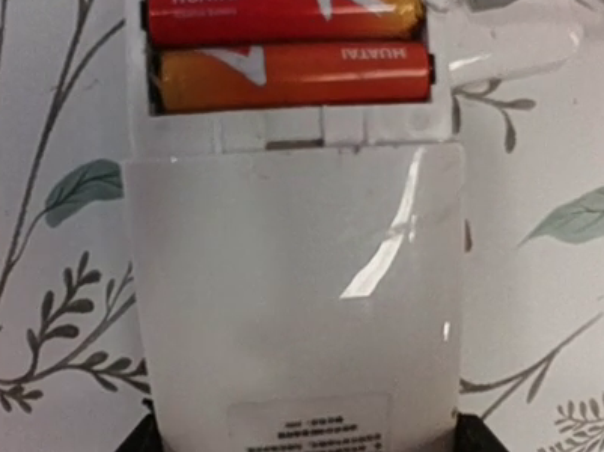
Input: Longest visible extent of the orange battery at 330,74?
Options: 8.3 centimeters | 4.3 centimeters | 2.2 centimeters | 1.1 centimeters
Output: 4.3 centimeters
